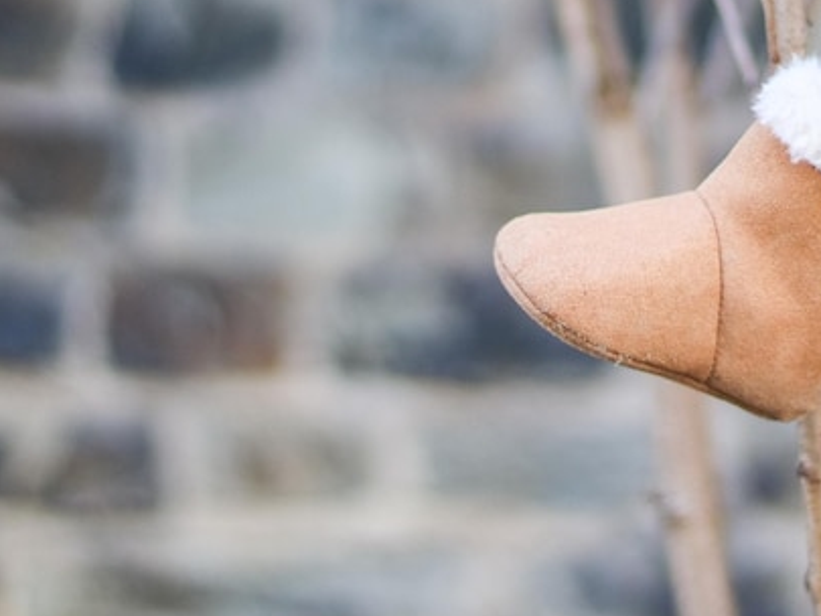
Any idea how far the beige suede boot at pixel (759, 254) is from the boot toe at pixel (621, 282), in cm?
3.5
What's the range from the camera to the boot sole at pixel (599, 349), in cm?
48.6
